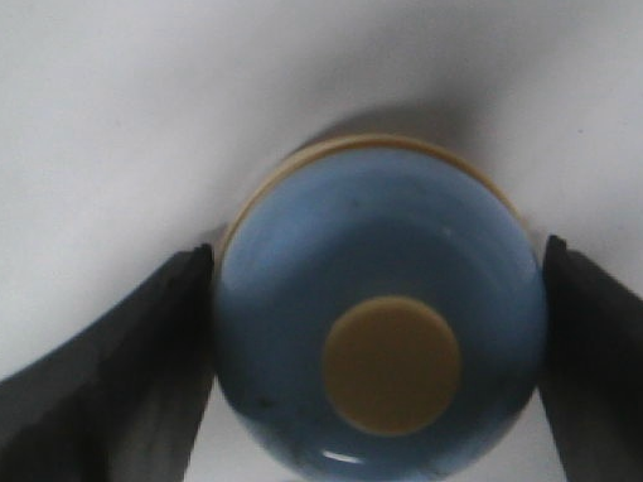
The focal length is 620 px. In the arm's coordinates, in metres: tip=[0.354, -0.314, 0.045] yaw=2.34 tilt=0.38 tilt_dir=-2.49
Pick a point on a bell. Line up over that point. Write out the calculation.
Bell: at (351, 241)
Where the gripper would land: (374, 330)
Error right in the image ~ -0.006 m
Error up in the image ~ 0.020 m
Image right, in the arm's axes = (cos(yaw), sin(yaw)) = (cos(2.34), sin(2.34)) = (-0.696, 0.718)
Image up, in the arm's axes = (-sin(yaw), cos(yaw)) = (-0.718, -0.696)
Move = error right * image right + error up * image up = -0.006 * (-0.696, 0.718) + 0.020 * (-0.718, -0.696) = (-0.010, -0.018) m
New position = tip + move = (0.354, -0.314) + (-0.010, -0.018) = (0.344, -0.332) m
Length of the move = sqrt((-0.010)**2 + (-0.018)**2) = 0.021 m
Lined up before moving (within 0.02 m)? 0.021 >= 0.02, so no
